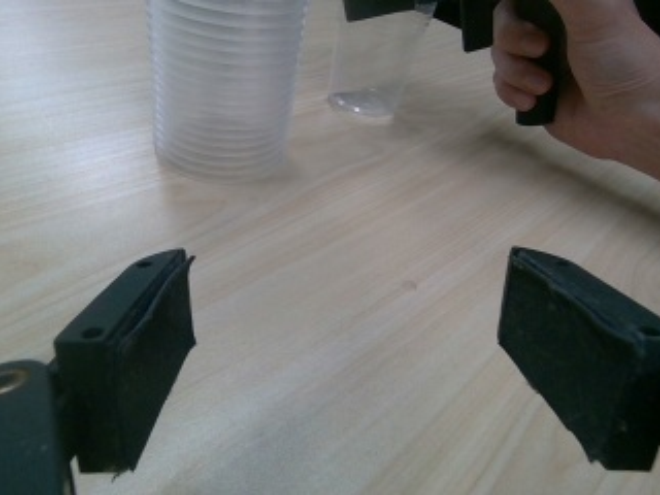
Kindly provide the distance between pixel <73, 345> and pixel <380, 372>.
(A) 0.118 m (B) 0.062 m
A
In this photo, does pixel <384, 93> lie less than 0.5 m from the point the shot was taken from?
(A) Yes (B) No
A
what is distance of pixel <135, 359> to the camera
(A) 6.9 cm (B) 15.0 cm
A
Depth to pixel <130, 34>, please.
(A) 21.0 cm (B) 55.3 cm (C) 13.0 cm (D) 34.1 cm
D
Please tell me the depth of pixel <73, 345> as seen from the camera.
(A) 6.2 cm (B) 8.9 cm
A
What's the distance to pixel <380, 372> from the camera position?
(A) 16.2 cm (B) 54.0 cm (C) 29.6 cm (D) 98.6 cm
A
